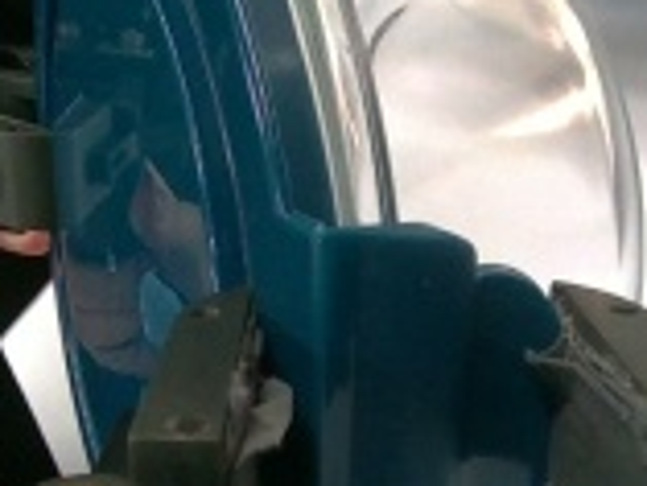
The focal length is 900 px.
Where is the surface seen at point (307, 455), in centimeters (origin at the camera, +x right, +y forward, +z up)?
(-0.2, 9.0, -2.2)

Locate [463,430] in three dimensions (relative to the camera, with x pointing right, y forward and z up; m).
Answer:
(0.015, 0.094, -0.020)

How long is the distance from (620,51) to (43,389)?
12.98 inches

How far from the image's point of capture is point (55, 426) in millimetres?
445

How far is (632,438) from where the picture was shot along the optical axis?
0.078 metres

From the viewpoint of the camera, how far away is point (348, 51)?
0.099 m

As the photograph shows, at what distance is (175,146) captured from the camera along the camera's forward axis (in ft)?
0.523

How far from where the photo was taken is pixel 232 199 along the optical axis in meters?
0.105

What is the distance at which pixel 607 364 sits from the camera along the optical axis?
0.086 m

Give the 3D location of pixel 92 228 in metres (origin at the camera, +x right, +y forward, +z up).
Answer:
(-0.052, 0.202, 0.003)

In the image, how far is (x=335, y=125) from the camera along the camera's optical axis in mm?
96

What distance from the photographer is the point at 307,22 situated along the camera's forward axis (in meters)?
0.099

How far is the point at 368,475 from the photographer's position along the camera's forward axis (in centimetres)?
8.9

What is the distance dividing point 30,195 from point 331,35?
0.134 m

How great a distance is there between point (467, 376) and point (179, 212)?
0.280 ft
